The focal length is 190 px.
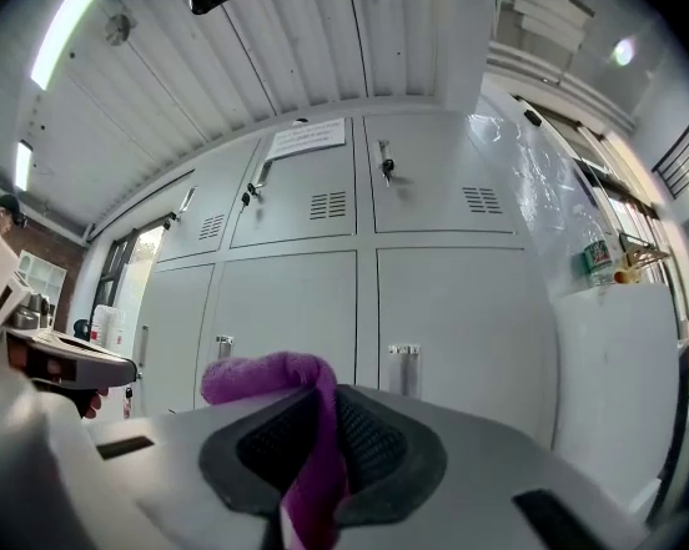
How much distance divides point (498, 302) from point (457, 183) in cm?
23.1

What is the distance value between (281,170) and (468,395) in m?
0.563

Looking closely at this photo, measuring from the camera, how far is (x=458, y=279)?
257 mm

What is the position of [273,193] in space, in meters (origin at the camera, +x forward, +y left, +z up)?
(0.384, 0.153, 0.181)

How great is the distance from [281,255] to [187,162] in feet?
6.341

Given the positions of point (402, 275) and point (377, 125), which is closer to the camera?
point (402, 275)

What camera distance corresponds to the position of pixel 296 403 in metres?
0.083

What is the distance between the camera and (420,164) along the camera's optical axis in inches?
14.00

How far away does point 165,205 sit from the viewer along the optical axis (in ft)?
5.157

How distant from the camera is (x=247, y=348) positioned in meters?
0.264

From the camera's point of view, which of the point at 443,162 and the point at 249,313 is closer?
the point at 249,313

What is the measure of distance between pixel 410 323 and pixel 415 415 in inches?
7.44

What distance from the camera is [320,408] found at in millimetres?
98

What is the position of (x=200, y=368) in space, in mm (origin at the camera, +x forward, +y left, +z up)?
(260, 258, -166)

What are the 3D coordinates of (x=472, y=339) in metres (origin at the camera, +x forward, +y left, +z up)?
(0.224, -0.176, -0.085)

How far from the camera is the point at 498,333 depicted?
22.0cm

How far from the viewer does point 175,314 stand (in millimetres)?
311

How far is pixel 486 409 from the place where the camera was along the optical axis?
0.185m

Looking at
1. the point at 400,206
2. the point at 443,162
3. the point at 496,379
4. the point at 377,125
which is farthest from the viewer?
the point at 377,125

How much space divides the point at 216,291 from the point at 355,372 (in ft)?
0.953

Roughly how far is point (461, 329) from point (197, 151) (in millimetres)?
2238

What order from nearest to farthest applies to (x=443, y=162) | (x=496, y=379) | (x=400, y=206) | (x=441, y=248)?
(x=496, y=379) < (x=441, y=248) < (x=400, y=206) < (x=443, y=162)
